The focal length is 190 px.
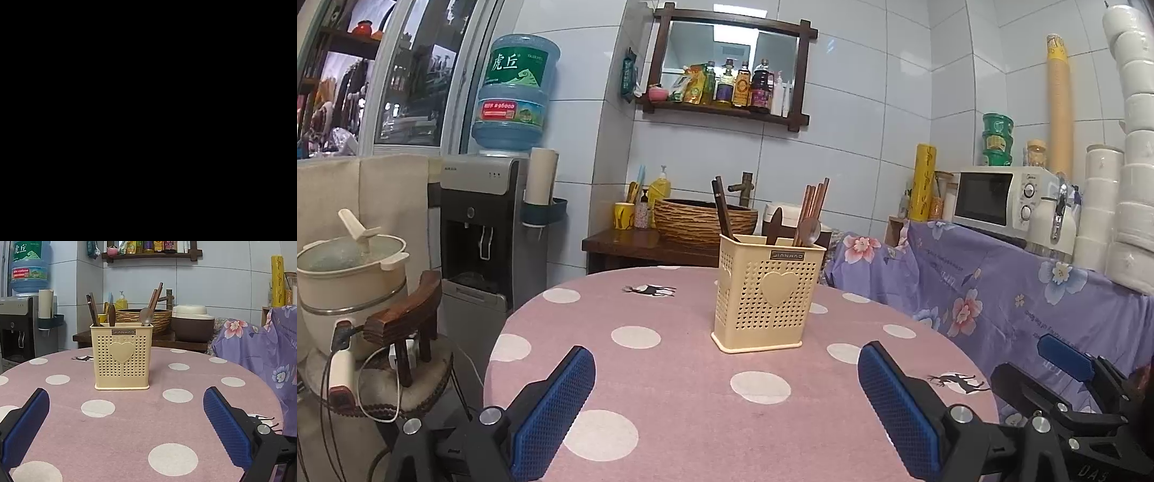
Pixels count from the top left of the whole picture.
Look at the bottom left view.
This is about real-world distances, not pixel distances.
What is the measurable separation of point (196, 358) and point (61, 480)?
2.040 ft

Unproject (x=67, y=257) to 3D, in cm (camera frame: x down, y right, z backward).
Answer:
(-66.3, -51.3, -102.8)

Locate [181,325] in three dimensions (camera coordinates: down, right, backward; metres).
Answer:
(-0.181, 0.170, -0.961)

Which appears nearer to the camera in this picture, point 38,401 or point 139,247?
point 38,401

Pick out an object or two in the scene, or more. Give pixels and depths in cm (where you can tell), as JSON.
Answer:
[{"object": "metal spoon", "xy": [146, 316], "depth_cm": 45.9}, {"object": "dark wooden spoon", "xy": [112, 315]}, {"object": "cream utensil holder", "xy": [121, 356], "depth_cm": 43.6}]

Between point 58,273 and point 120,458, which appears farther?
point 58,273

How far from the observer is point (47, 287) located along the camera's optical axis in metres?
1.097

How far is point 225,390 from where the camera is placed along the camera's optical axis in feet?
1.504

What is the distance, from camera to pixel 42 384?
44.7cm

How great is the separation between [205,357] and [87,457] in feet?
1.963

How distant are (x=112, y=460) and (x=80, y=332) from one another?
43.22 inches

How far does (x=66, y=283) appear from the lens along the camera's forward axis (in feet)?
3.558

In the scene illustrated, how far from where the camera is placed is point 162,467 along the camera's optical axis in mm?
237

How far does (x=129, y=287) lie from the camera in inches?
55.58

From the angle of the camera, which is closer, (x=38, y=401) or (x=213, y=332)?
(x=38, y=401)

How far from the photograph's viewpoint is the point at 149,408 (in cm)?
39.1

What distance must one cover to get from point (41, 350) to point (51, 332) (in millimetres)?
140

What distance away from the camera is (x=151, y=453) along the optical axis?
263 mm
